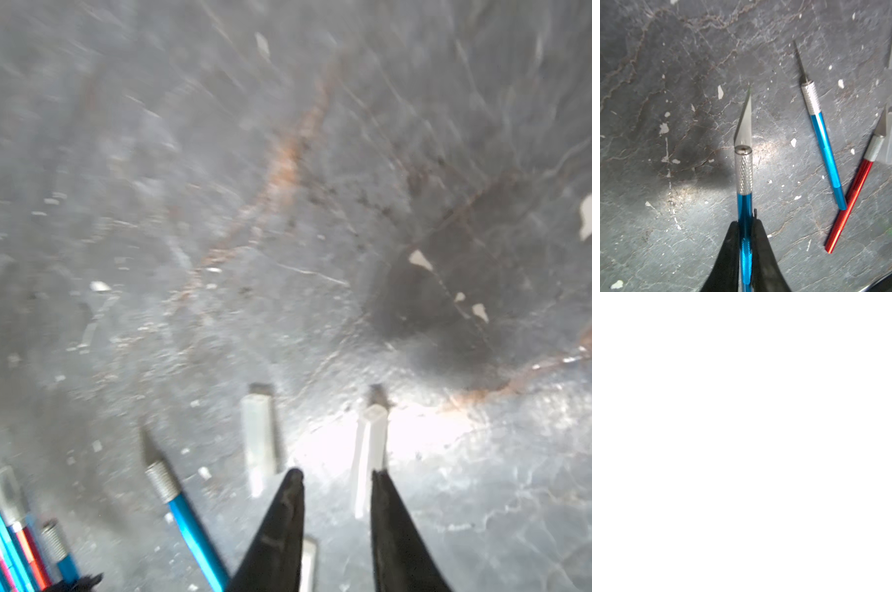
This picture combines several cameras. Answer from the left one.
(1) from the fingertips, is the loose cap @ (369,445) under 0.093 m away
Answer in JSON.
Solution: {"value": true}
